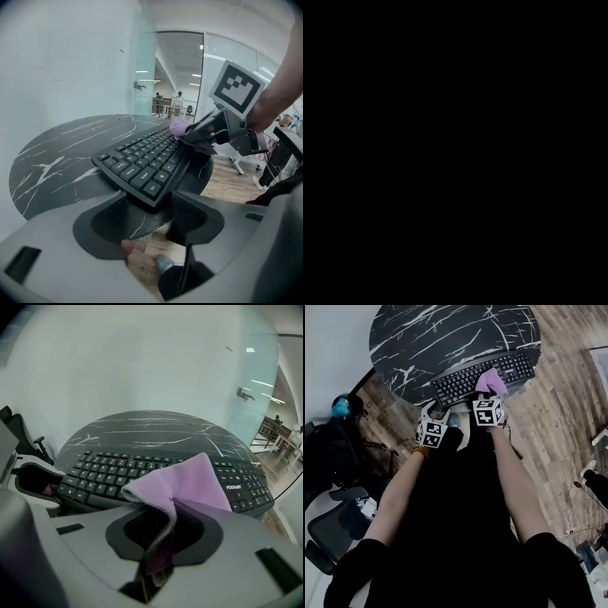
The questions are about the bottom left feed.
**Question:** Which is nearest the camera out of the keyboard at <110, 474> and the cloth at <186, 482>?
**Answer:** cloth

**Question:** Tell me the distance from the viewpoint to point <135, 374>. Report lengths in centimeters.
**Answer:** 48.8

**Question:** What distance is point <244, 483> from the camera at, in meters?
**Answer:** 0.119

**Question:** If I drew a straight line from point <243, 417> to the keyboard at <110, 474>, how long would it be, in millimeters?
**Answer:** 1125

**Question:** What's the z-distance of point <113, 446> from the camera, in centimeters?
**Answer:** 25.6

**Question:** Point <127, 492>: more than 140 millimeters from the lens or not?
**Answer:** No.

